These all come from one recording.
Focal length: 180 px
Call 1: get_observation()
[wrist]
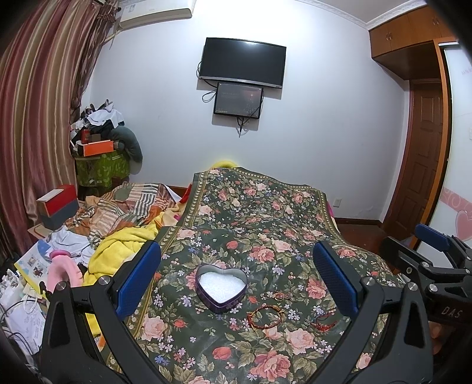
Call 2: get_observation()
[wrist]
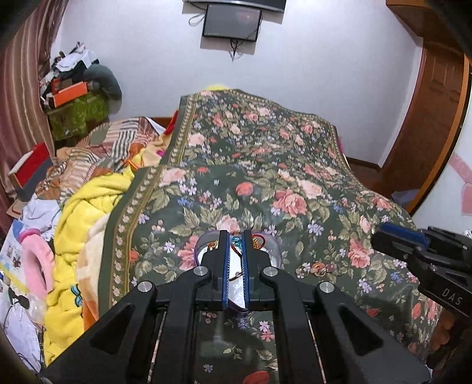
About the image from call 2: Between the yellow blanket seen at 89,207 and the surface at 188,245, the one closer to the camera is the surface at 188,245.
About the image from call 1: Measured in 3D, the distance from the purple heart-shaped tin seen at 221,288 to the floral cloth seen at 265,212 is 49.2 cm.
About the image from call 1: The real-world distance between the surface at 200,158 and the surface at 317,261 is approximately 164.1 cm.
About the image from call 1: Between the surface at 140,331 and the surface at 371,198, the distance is 244.2 cm.
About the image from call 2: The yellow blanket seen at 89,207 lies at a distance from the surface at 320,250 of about 43.3 cm.
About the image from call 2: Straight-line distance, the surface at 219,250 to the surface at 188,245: 13.9 cm.
